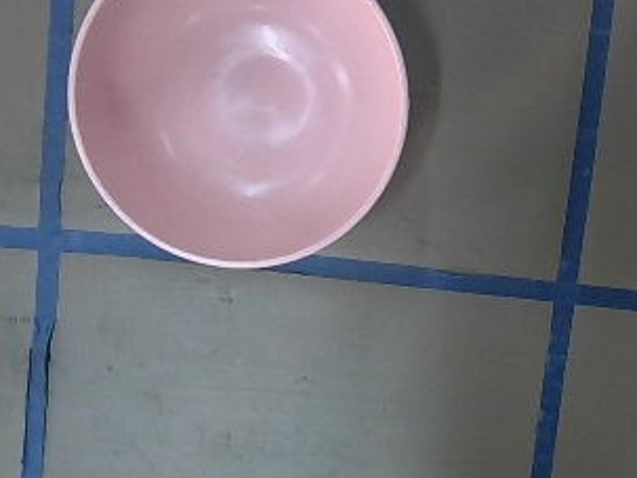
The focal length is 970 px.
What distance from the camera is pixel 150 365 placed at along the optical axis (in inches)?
18.51

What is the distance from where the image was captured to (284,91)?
17.68 inches

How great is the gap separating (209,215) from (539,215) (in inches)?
5.94

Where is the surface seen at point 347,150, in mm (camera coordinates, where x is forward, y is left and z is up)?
(439, -13, 39)

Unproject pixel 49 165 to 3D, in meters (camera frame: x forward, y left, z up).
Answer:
(0.466, 0.121, 0.033)

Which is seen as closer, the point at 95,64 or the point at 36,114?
the point at 95,64

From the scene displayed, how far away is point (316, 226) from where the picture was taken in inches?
16.70

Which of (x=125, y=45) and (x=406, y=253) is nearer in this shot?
(x=125, y=45)

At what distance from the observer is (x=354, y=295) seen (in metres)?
0.459

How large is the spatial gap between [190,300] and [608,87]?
219 millimetres

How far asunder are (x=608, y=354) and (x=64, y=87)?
0.921 ft

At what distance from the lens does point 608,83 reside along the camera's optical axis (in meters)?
0.441

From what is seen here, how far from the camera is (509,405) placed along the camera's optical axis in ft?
1.500

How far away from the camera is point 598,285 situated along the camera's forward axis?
44.9 centimetres

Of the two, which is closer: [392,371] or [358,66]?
[358,66]

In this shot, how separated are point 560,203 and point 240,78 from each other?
0.157 meters

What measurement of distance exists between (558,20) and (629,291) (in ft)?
0.430

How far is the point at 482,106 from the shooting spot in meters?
0.447

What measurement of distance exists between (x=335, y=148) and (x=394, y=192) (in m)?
0.035

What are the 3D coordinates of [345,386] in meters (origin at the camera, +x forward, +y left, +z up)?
(0.463, -0.013, -0.070)

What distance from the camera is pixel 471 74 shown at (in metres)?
0.446
